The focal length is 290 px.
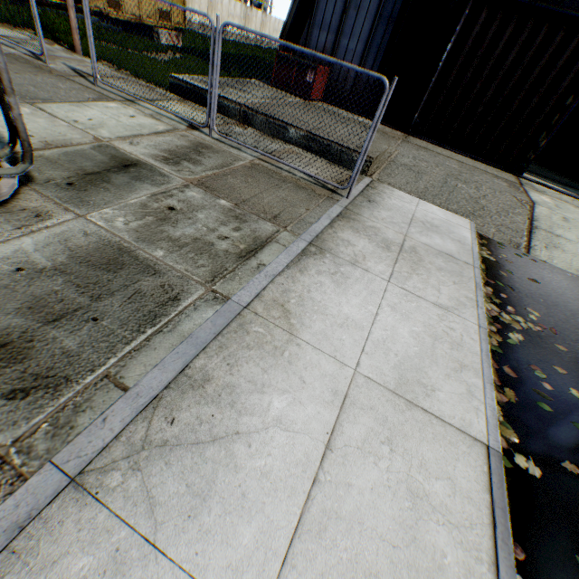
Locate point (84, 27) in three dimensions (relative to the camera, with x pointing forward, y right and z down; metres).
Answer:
(13.61, -9.63, -12.31)

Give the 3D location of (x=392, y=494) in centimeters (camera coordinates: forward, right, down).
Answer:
(215, 76, 152)

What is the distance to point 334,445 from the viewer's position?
7.56 feet

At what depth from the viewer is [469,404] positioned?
116 inches

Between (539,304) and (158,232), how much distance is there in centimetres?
664

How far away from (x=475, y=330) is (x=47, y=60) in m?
12.2

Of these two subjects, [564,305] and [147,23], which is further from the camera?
[147,23]

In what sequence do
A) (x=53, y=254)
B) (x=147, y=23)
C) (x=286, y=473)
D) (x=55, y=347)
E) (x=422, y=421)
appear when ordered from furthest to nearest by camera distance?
1. (x=147, y=23)
2. (x=53, y=254)
3. (x=422, y=421)
4. (x=55, y=347)
5. (x=286, y=473)

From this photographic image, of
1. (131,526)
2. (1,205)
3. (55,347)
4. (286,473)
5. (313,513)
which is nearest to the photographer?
(131,526)

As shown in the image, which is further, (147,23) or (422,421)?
(147,23)

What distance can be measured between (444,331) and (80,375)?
3.91 meters

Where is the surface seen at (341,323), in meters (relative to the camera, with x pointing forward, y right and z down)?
(3.37, 0.61, 0.39)

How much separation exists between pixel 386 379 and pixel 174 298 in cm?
234

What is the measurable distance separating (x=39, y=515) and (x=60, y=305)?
165 centimetres

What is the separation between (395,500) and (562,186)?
51.8 feet

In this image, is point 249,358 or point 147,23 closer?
point 249,358

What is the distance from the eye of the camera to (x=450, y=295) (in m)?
4.44

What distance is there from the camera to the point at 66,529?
1597mm

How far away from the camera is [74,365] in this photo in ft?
7.41

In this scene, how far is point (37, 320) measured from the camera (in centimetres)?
246

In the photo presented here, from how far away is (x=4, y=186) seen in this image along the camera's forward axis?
337 cm

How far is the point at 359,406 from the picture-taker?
262 cm

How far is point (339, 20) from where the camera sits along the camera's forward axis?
1136 cm
